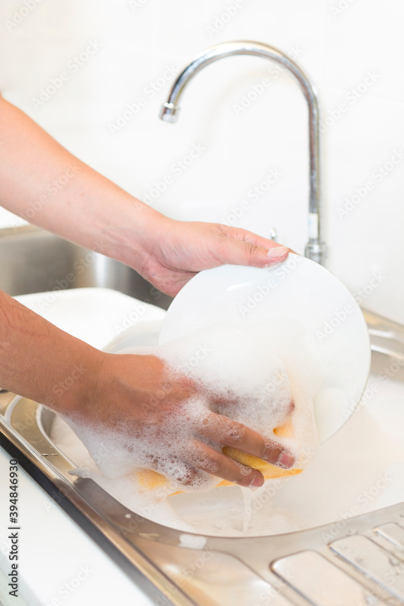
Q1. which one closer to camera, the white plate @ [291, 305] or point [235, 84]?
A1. The white plate @ [291, 305]

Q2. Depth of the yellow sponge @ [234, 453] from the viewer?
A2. 840 mm

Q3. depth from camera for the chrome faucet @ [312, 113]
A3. 1097 mm

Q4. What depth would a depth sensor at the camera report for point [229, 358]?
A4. 872 mm

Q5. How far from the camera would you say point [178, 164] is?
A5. 1503 mm

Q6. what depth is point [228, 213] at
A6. 1418 mm

